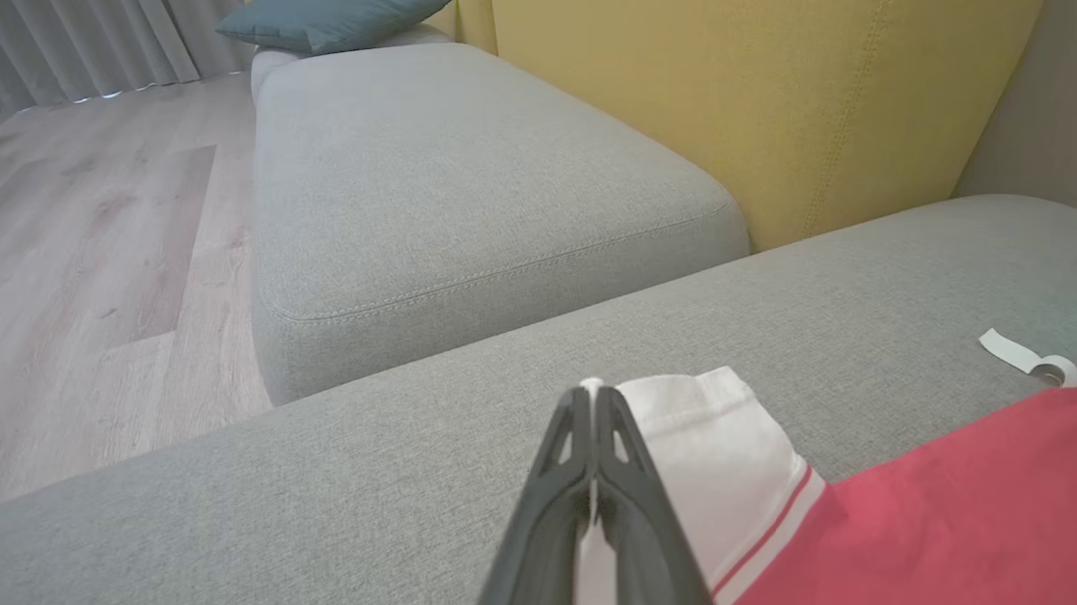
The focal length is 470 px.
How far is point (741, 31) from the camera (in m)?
0.55
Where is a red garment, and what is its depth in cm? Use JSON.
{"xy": [1004, 551], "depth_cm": 19.6}
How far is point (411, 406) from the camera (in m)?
0.28
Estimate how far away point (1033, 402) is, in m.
0.25
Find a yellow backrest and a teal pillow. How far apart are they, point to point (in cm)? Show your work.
Yellow backrest: at (819, 93), depth ≈ 49.4 cm
Teal pillow: at (314, 23), depth ≈ 111.3 cm
Difference across the image ≈ 106.6 cm
Depth difference = 111.3 − 49.4 = 61.9 cm
Distance = √(difference across the image² + depth difference²) = √(106.6² + 61.9²) = 123.3 cm
